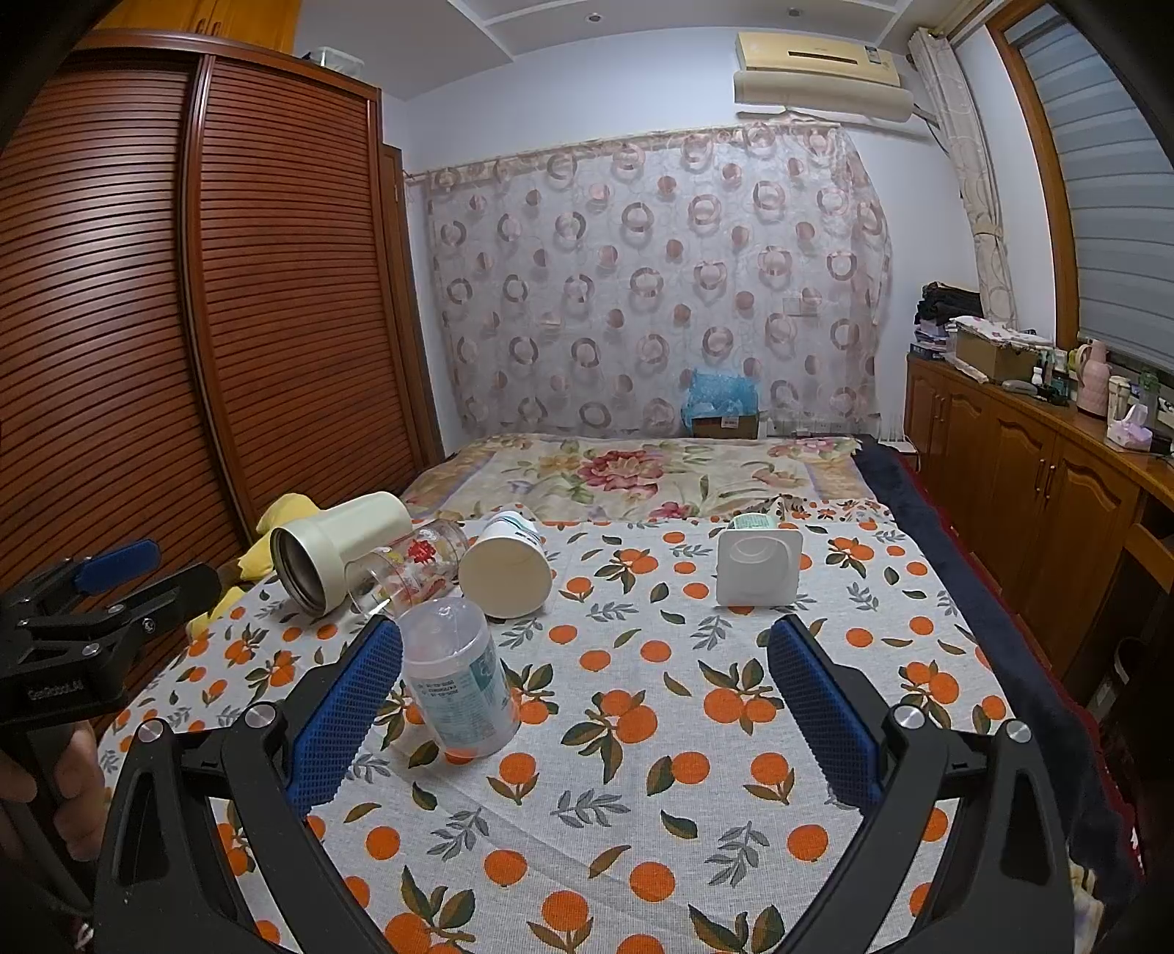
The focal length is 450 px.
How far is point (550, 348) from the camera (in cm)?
218.8
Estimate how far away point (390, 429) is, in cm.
132.8
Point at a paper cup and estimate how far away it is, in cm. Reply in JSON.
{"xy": [503, 568], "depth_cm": 33.1}
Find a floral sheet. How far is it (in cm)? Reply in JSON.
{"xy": [572, 478], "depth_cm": 131.9}
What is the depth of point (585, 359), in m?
2.18
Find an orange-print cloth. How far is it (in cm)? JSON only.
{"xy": [658, 806], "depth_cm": 18.5}
